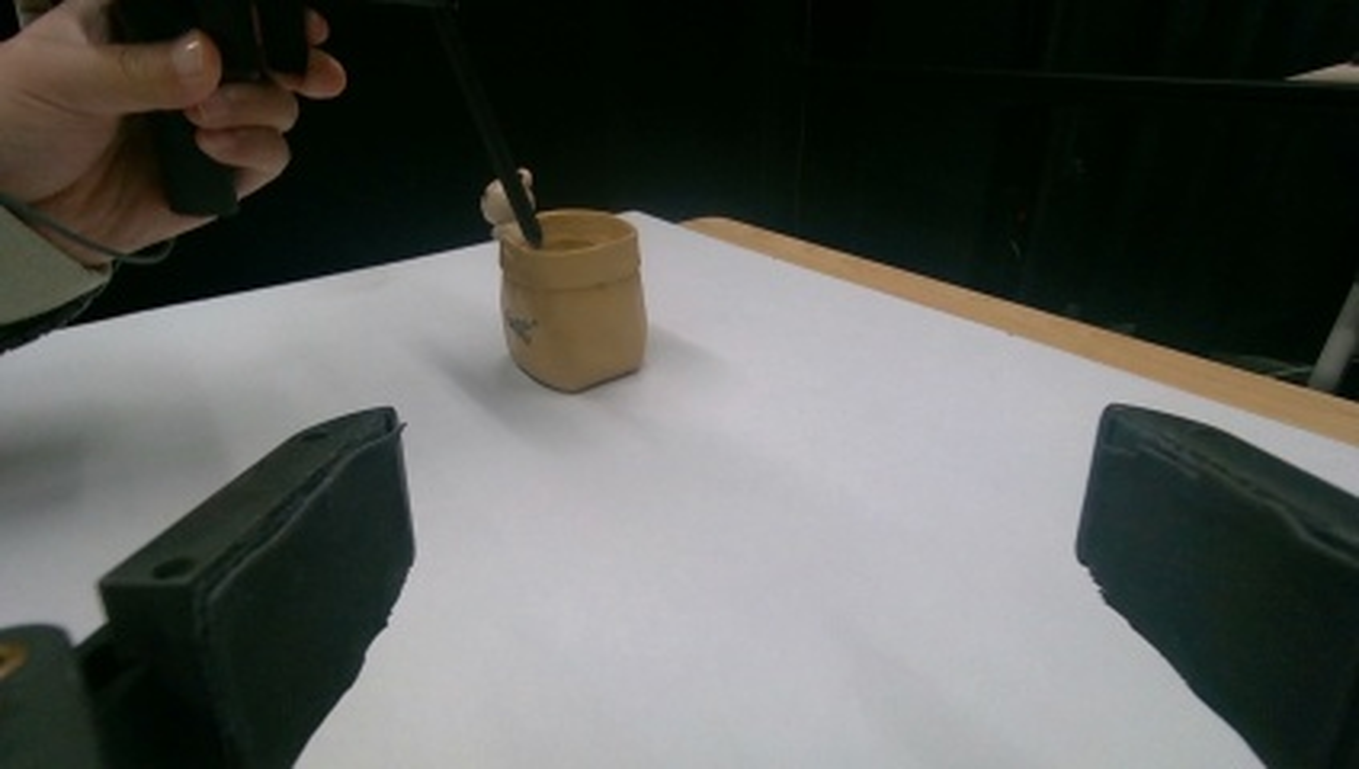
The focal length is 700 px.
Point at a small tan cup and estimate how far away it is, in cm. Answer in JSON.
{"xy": [572, 309], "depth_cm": 34.4}
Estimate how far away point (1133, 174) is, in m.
1.657
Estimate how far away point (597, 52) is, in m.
1.129
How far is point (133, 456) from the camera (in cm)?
31.8
